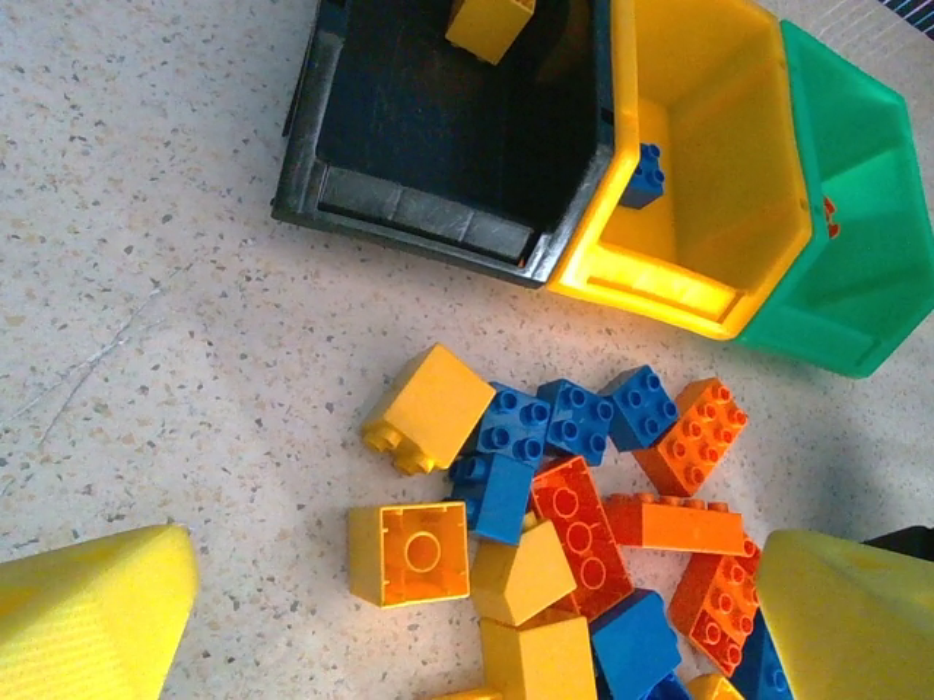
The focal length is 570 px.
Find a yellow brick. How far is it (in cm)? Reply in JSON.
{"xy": [520, 579], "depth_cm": 21.4}
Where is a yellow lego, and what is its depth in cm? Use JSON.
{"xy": [429, 411], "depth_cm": 21.4}
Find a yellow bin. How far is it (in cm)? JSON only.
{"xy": [750, 219], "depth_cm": 29.5}
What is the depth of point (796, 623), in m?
0.083
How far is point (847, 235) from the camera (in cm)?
37.0
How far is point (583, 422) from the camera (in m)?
0.260
